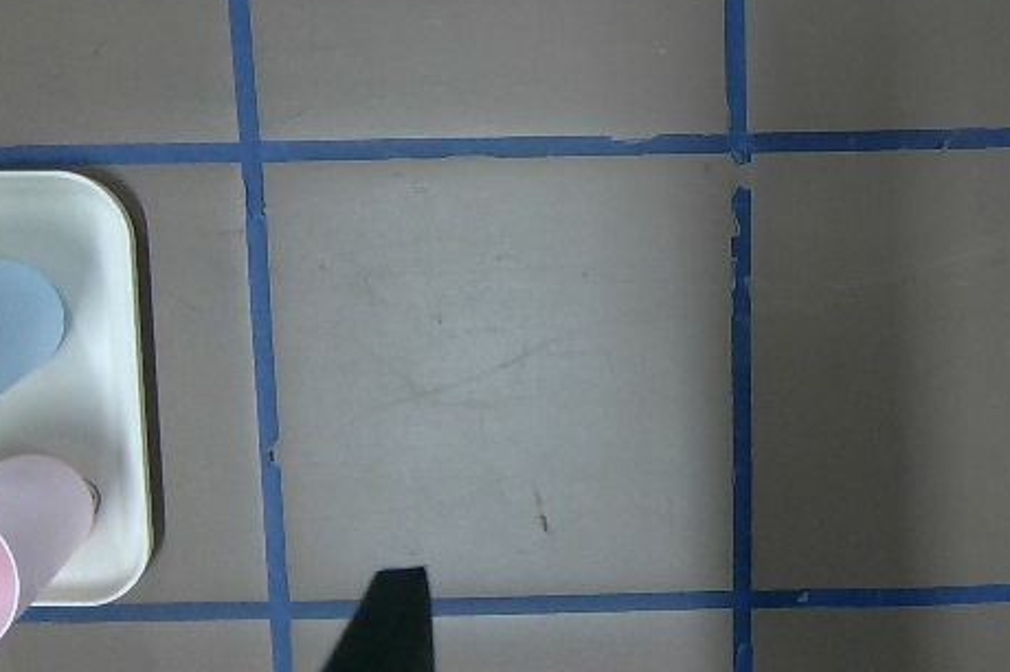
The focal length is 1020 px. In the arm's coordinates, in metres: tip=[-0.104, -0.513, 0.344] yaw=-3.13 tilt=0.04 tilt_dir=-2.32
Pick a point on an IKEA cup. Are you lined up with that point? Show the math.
IKEA cup: at (5, 308)
Spot straight below the gripper: (671, 273)
Error right in the image ≈ -0.300 m
Error up in the image ≈ -0.003 m
Image right, in the arm's axes = (cos(yaw), sin(yaw)) = (cos(-3.13), sin(-3.13)) = (-1.000, -0.012)
Image up, in the arm's axes = (-sin(yaw), cos(yaw)) = (0.012, -1.000)
Move = error right × image right + error up × image up = -0.300 × (-1.000, -0.012) + (-0.003) × (0.012, -1.000) = (0.300, 0.007) m
New position = tip + move = (-0.104, -0.513) + (0.300, 0.007) = (0.196, -0.506) m
Length of the move = √(0.300² + 0.007²) = 0.300 m
Lined up (within 0.02 m)? 0.300 ≥ 0.02, so no
